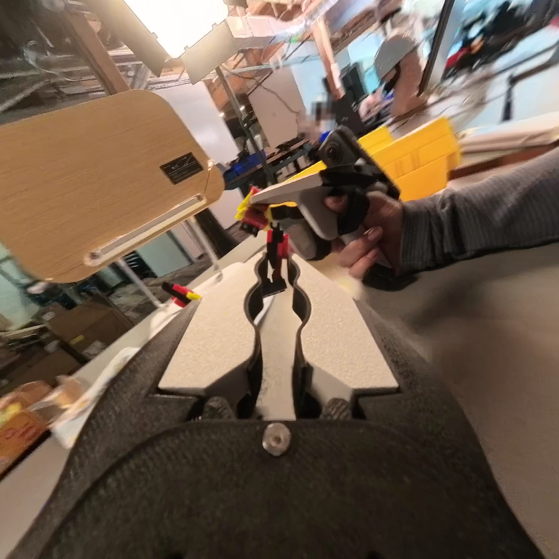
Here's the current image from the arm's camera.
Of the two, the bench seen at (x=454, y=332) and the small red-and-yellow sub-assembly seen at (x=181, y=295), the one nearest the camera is the small red-and-yellow sub-assembly.
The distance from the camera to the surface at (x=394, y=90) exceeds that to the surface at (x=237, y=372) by 125.9 cm.
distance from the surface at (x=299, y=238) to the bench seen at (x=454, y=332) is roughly 14.9 cm
